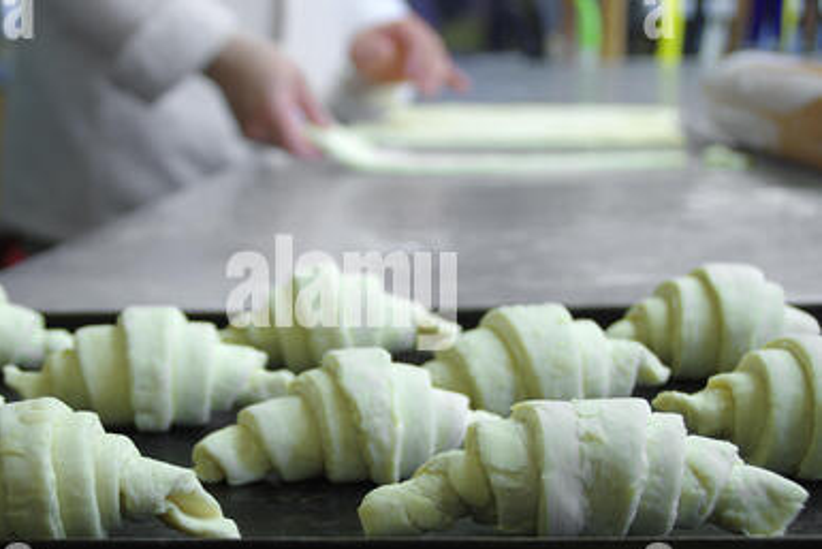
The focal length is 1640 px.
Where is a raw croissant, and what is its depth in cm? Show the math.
Position in the image: (586, 477)
Endpoints: (368, 494), (803, 490)
Size in pixels = √((803 - 368)² + (494 - 490)²) = 435 px
Physical size ≈ 13.5 cm
Depth = focal length · physical size / size in pixels = 1640 · 13.5 / 435 = 50.9 cm
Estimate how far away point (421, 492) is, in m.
0.514
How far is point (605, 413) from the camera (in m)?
0.508
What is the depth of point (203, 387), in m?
0.583
